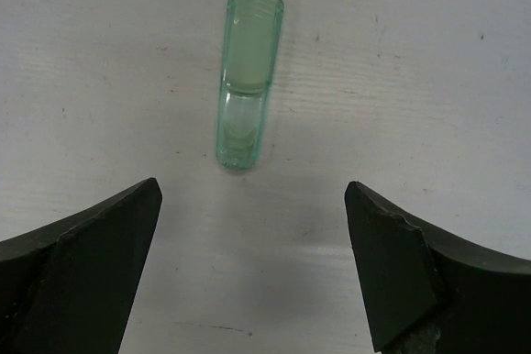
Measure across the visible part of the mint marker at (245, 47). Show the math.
True span: about 2.7 cm
Edge pixels: (223, 45), (277, 51)
Apparent span = sqrt((277 - 223)^2 + (51 - 45)^2) = 54 px
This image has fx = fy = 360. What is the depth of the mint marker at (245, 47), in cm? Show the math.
Depth = focal length * true span / apparent span = 360 * 2.7 / 54 = 18.0 cm
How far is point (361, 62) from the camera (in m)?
0.18
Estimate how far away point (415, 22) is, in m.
0.18
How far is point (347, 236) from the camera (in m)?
0.19
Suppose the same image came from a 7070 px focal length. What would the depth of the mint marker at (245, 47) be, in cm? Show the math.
Depth = focal length * true span / apparent span = 7070 * 2.7 / 54 = 353.5 cm
